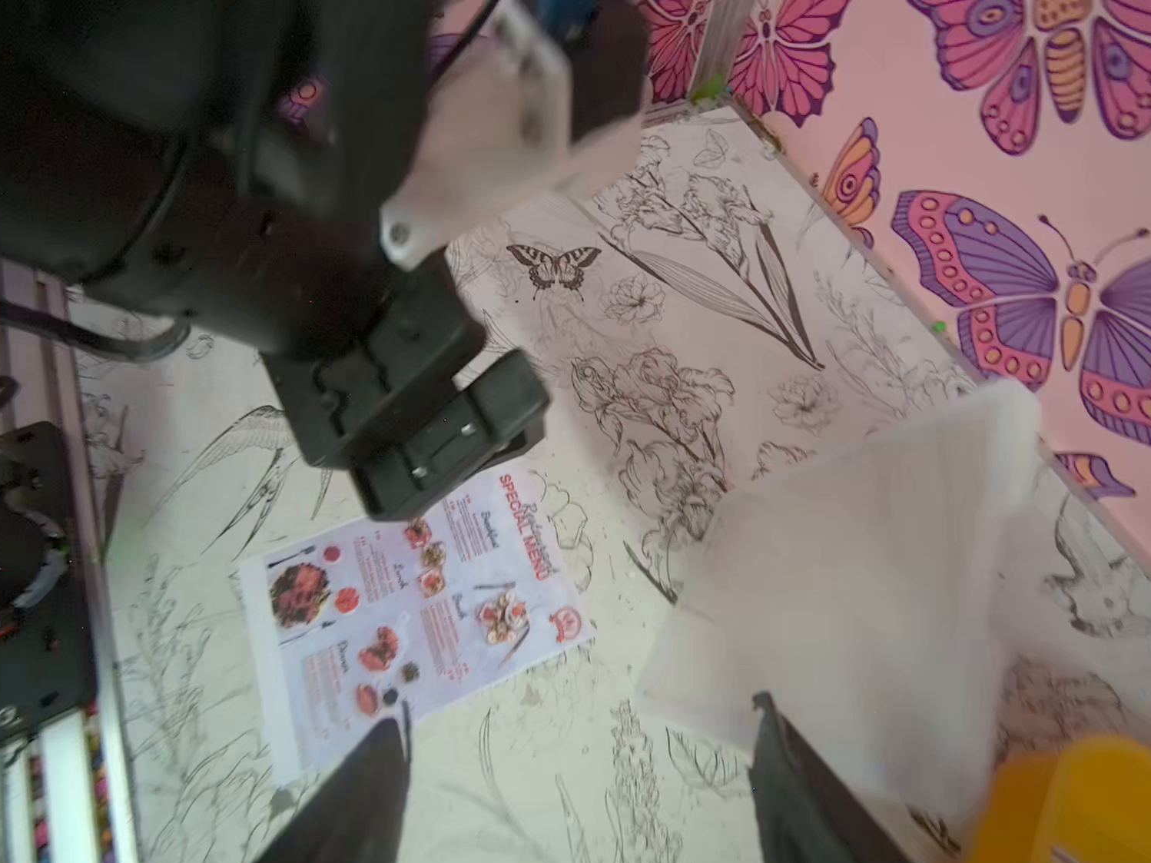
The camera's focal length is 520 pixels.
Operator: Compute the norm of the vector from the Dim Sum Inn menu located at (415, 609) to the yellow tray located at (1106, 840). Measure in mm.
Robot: ~469 mm
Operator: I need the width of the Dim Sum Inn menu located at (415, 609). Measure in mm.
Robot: ~135 mm
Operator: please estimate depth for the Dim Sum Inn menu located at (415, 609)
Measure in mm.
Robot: ~359 mm
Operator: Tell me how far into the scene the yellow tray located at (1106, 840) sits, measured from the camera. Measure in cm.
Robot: ~33.1 cm
